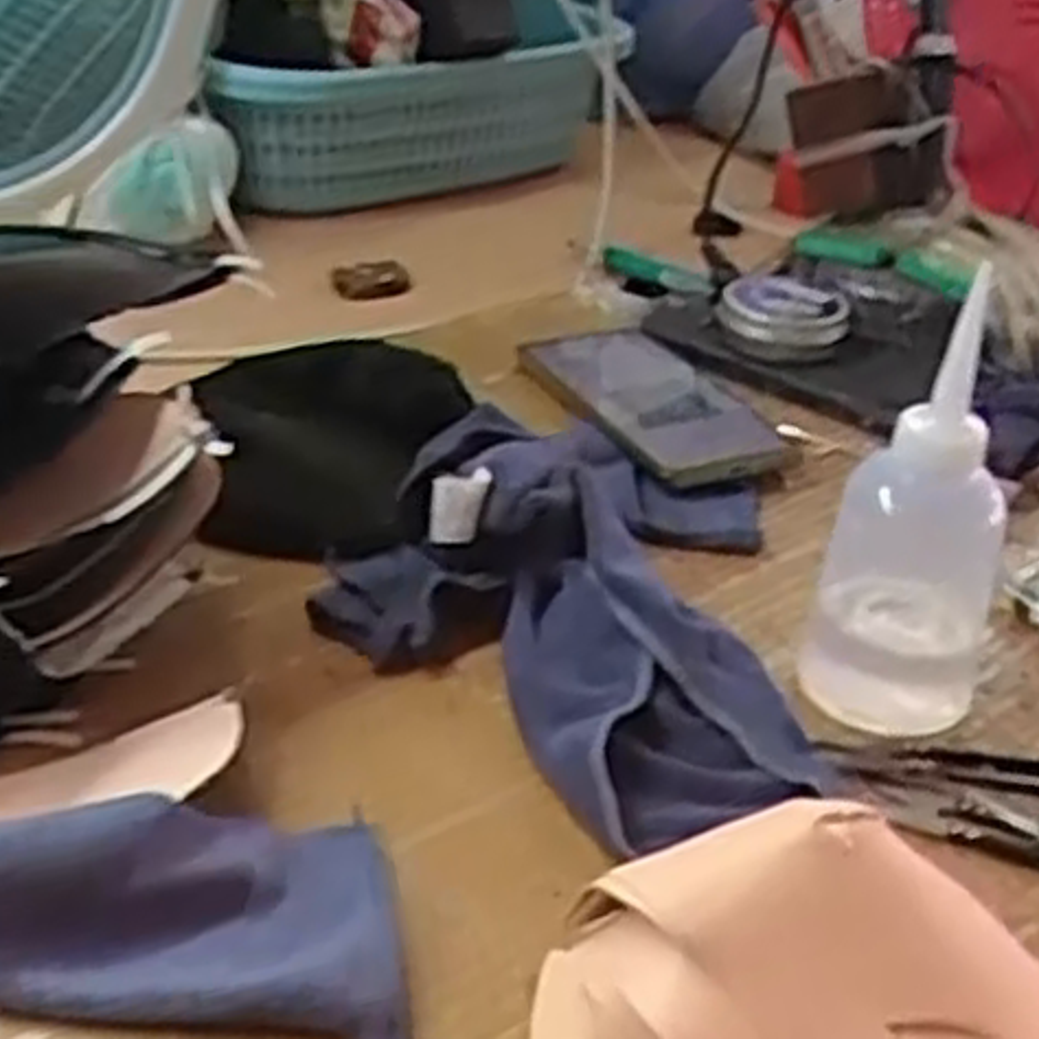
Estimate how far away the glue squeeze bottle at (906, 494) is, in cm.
53.7
